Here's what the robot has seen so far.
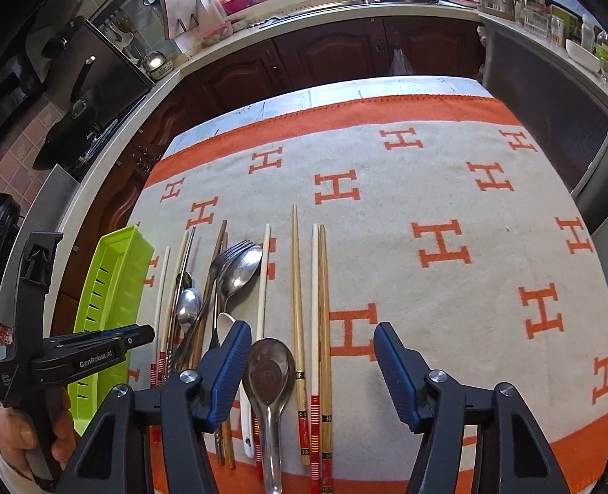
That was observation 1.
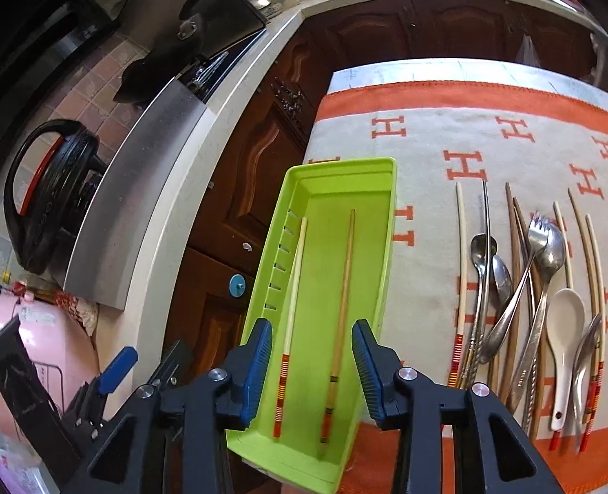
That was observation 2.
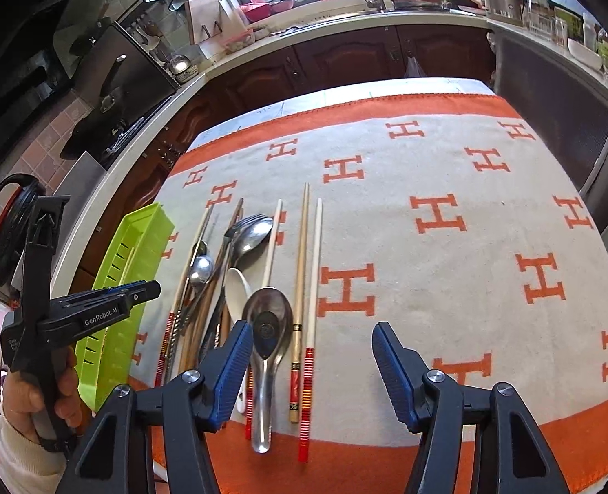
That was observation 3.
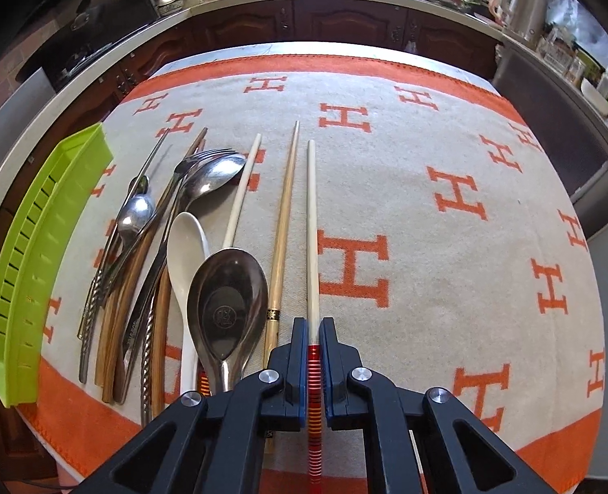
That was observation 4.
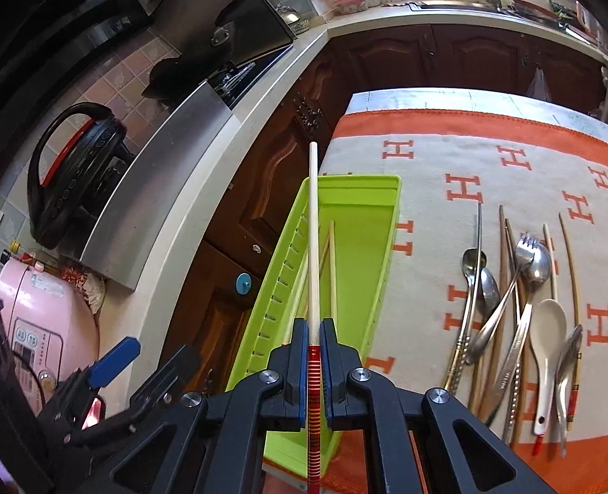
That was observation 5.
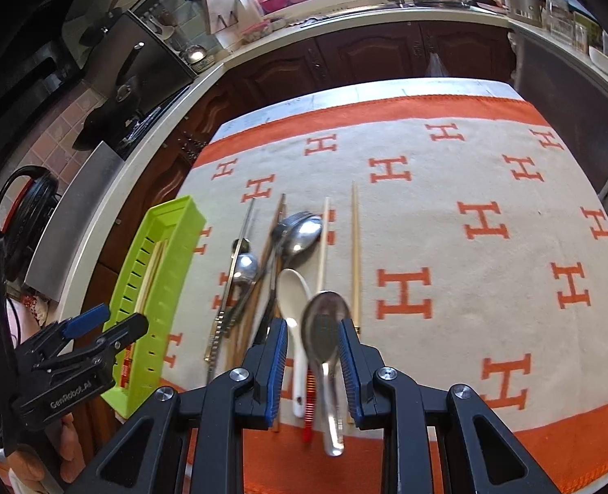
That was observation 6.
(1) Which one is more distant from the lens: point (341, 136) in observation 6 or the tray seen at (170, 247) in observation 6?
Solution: Point (341, 136) in observation 6 is the more distant one.
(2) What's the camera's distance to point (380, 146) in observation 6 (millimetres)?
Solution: Somewhere near 295 millimetres.
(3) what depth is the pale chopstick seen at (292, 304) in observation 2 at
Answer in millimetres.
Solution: Estimated at 247 millimetres.
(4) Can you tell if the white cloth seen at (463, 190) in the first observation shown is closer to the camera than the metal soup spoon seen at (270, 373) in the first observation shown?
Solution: No
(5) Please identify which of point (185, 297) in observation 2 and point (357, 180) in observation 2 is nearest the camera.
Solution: That's point (357, 180) in observation 2.
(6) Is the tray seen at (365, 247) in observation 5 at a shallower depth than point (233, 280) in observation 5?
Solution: Yes
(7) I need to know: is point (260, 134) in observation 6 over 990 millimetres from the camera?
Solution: No
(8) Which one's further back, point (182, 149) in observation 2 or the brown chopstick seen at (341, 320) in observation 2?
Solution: Farther: point (182, 149) in observation 2
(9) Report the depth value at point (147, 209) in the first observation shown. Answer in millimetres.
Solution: It's roughly 370 millimetres from the lens.
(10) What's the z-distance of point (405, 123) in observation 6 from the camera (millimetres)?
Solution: 305 millimetres, roughly.
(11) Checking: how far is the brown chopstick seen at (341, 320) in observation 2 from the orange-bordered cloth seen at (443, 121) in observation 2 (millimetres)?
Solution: Approximately 275 millimetres.
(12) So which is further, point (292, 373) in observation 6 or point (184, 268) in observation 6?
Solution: Point (184, 268) in observation 6 is further away.
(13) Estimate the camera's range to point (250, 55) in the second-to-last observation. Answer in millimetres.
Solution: 697 millimetres, roughly.
